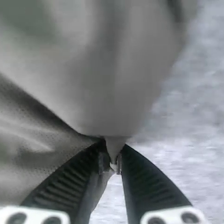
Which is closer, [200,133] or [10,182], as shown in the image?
[200,133]

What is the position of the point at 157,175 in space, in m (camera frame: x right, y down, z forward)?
(0.021, 0.029, 0.095)

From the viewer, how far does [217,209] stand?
0.160m

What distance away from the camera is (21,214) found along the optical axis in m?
0.074

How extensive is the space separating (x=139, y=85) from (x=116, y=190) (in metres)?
0.089

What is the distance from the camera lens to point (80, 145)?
0.441 ft

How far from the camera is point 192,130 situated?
11.2 centimetres

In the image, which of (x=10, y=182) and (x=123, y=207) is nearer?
(x=10, y=182)

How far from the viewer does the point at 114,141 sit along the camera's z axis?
12.2 cm

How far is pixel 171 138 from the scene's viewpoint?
0.117m

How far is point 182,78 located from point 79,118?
59 millimetres

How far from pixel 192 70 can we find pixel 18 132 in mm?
103

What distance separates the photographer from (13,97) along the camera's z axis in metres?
0.115

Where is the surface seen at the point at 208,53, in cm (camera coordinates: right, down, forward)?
(4.0, -2.4, 8.5)

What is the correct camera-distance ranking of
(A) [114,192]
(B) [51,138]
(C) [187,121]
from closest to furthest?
(C) [187,121], (B) [51,138], (A) [114,192]

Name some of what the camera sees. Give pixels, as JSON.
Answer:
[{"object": "olive shirt", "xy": [66, 70]}]

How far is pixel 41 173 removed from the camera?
0.137m

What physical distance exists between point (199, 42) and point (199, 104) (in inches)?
1.22
